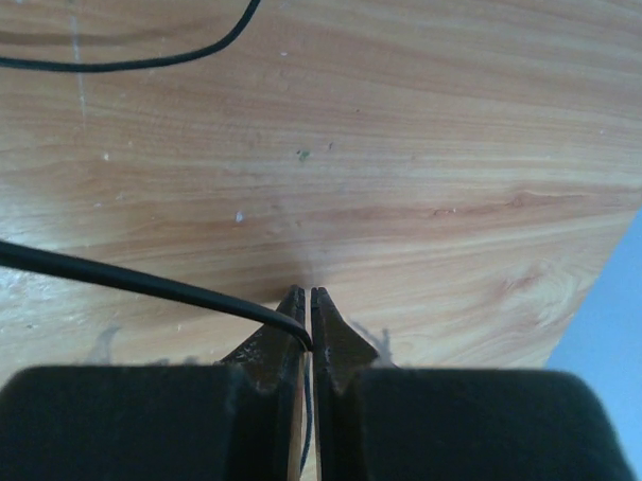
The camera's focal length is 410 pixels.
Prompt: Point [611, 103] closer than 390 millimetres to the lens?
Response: Yes

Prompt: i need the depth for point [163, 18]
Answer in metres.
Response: 0.089 metres, roughly.

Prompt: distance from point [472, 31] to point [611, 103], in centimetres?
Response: My estimate is 11.0 centimetres.

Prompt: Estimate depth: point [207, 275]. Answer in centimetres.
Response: The camera is 12.9 centimetres from point [207, 275].

